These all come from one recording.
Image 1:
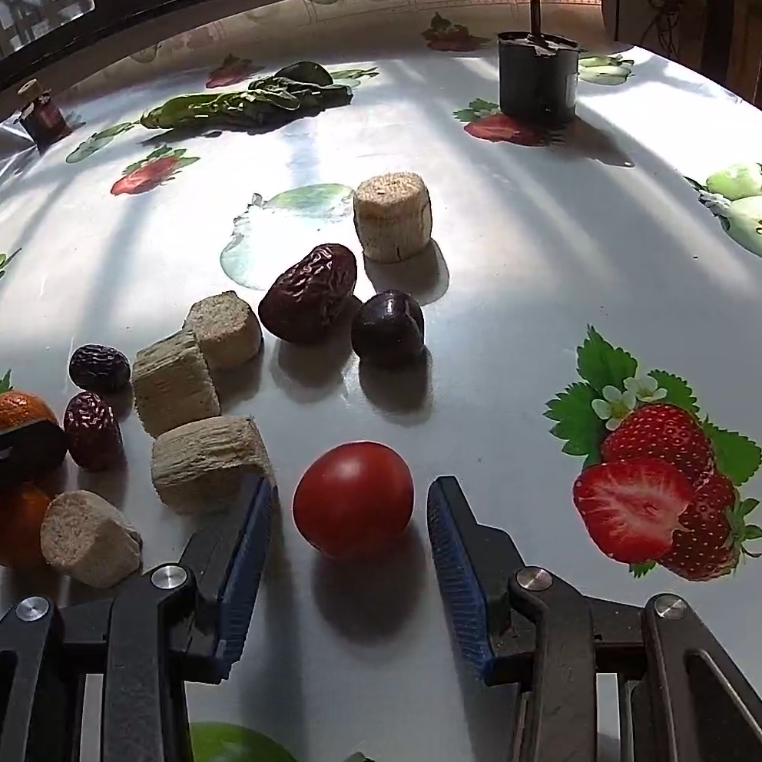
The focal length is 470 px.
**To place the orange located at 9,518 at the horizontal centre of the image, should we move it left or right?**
Right.

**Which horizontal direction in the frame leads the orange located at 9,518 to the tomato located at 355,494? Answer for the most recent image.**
Right.

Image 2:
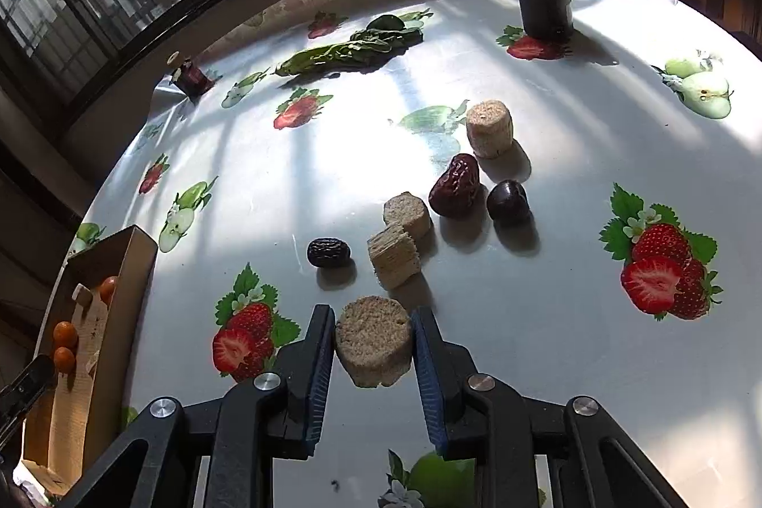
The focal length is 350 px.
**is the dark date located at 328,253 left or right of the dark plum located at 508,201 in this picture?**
Left.

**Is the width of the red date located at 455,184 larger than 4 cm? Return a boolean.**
False

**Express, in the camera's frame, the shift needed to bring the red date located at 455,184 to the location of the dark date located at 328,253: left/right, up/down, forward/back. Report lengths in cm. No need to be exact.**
8 cm left, then 4 cm down, then 2 cm forward.

